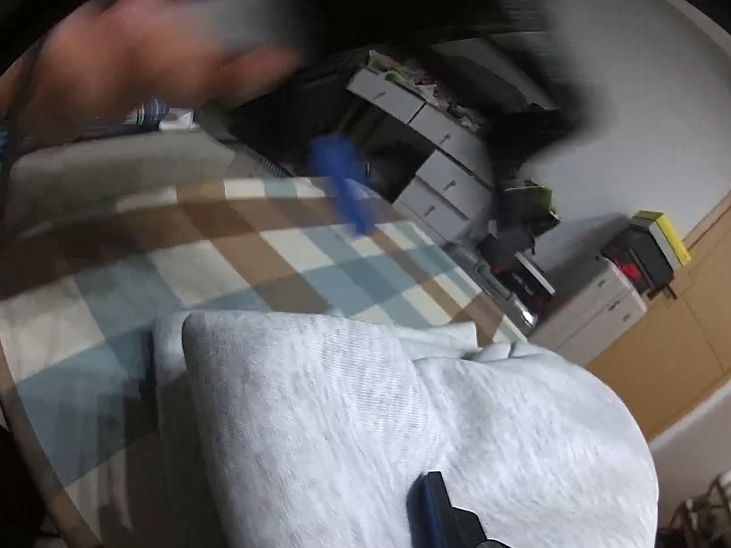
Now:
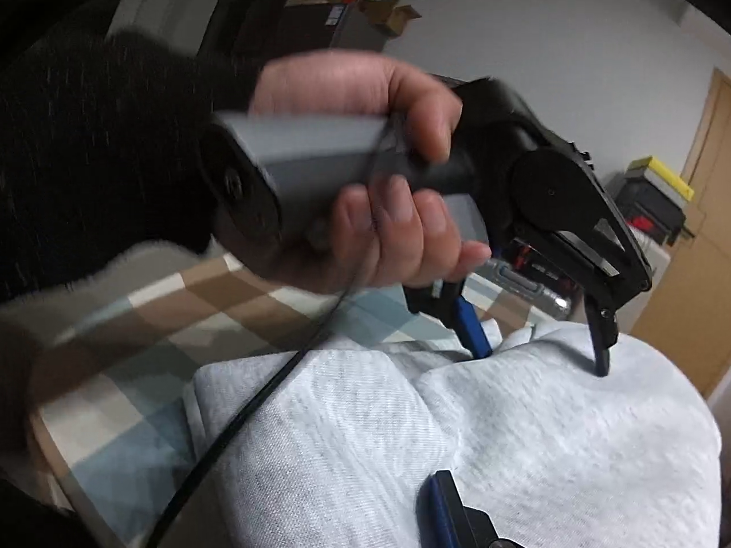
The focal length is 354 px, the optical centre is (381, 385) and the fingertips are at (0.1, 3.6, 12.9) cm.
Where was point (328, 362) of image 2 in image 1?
[338, 332]
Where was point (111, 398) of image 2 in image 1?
[72, 309]
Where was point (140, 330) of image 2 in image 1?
[119, 239]
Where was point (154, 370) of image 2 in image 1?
[126, 287]
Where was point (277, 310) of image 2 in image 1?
[265, 254]
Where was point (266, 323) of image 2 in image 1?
[251, 265]
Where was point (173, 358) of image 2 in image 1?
[149, 279]
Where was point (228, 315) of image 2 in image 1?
[216, 247]
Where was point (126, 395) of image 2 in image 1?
[91, 309]
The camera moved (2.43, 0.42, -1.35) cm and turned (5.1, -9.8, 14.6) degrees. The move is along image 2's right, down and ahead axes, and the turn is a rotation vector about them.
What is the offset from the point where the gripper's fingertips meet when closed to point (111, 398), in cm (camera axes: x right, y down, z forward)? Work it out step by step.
In image 1: (72, 309)
Lens distortion: too large to triangulate
Estimated depth ≈ 18.3 cm
Right of the camera ≈ -17.7 cm
Down from the camera ≈ 0.8 cm
From the fingertips = (right, down, depth) - fingertips = (-17.7, 0.8, 18.3) - (0.1, 3.6, 12.9) = (-17.8, -2.8, 5.4) cm
If I closed now, would that point be between the fingertips? no
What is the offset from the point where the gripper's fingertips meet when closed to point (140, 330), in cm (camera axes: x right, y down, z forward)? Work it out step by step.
In image 1: (119, 239)
Lens distortion: too large to triangulate
Estimated depth ≈ 23.4 cm
Right of the camera ≈ -19.4 cm
Down from the camera ≈ -4.4 cm
From the fingertips = (right, down, depth) - fingertips = (-19.4, -4.4, 23.4) - (0.1, 3.6, 12.9) = (-19.5, -8.0, 10.5) cm
If I closed now, would that point be between the fingertips? no
